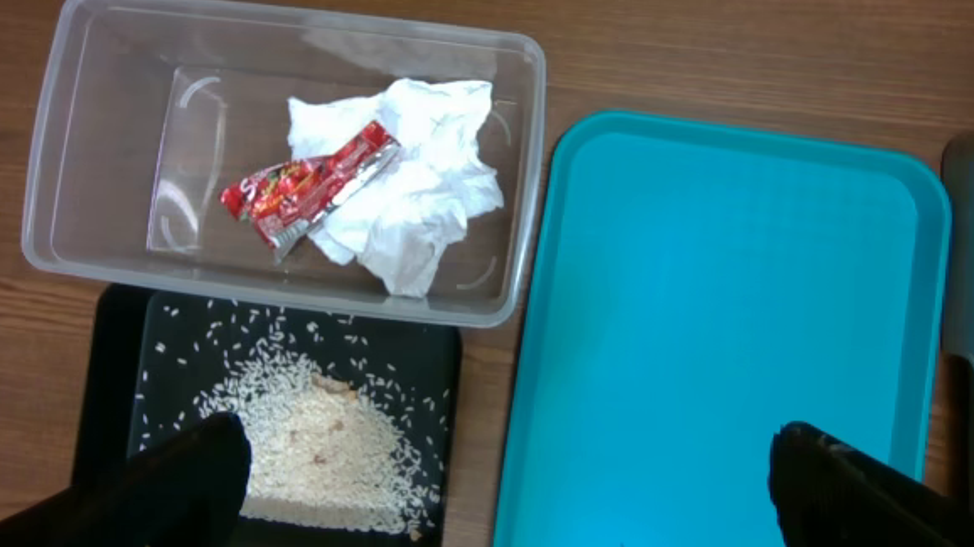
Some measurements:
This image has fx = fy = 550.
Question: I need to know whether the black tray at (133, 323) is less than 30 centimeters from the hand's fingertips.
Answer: No.

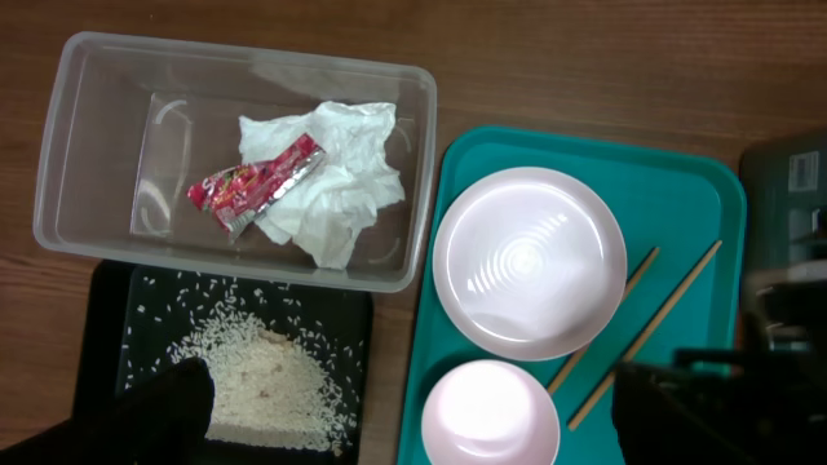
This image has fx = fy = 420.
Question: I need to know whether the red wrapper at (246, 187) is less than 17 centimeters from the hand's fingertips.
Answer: No.

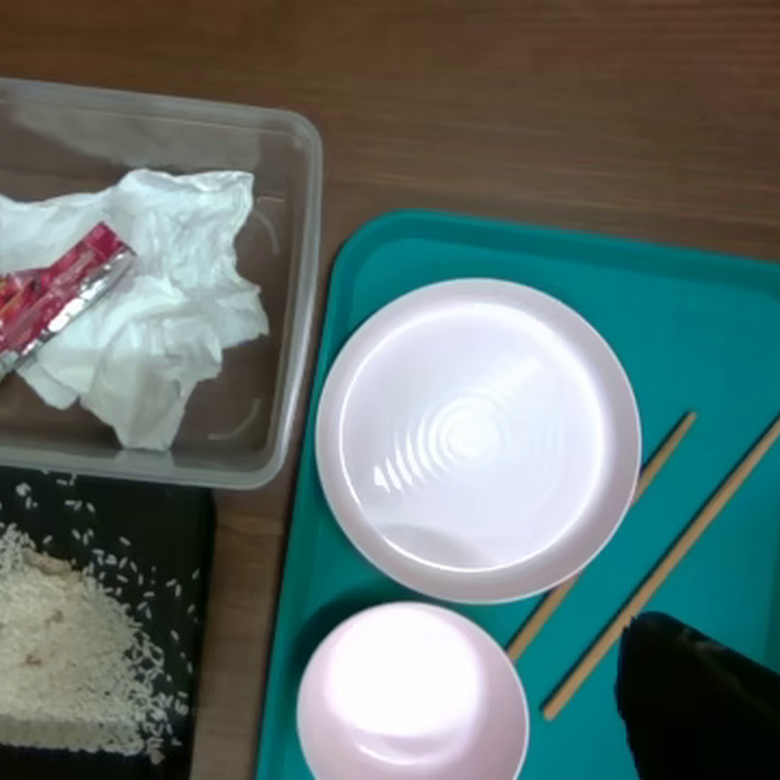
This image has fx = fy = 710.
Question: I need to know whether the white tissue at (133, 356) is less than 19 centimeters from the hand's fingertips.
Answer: No.

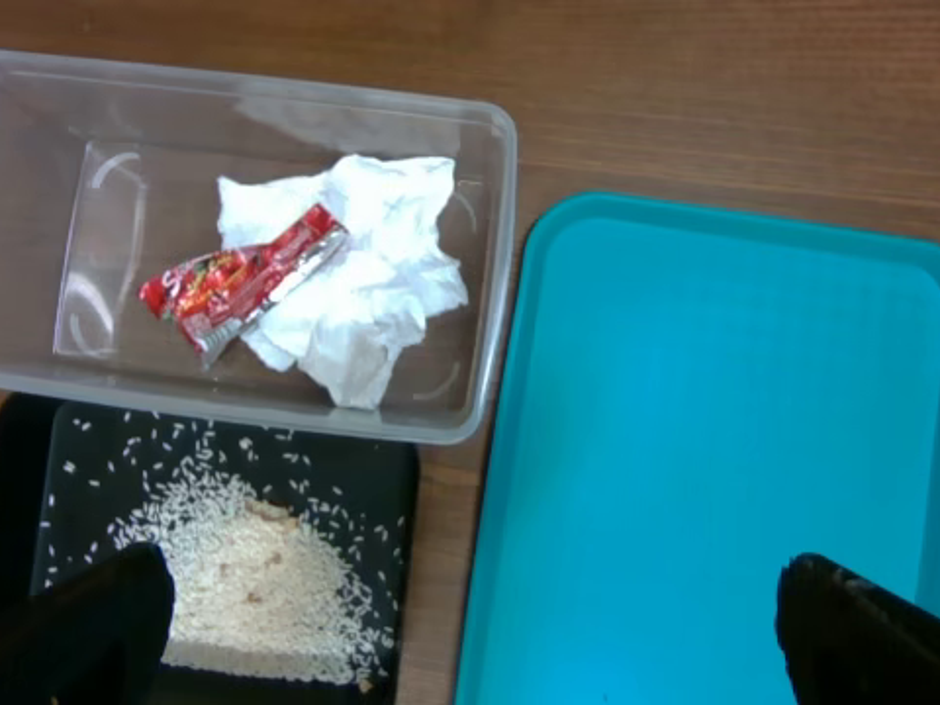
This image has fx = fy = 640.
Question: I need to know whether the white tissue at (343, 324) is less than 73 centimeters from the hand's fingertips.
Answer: Yes.

